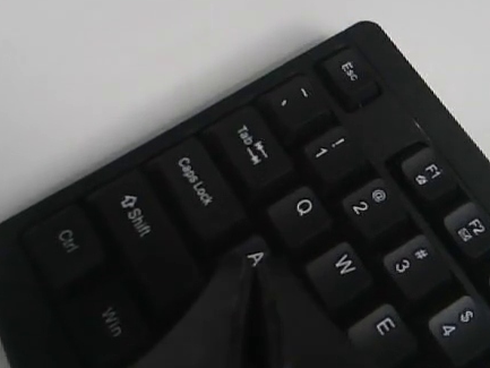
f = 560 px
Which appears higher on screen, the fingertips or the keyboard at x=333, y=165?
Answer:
The keyboard at x=333, y=165.
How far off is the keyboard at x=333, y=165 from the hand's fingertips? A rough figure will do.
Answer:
Roughly 6 centimetres.
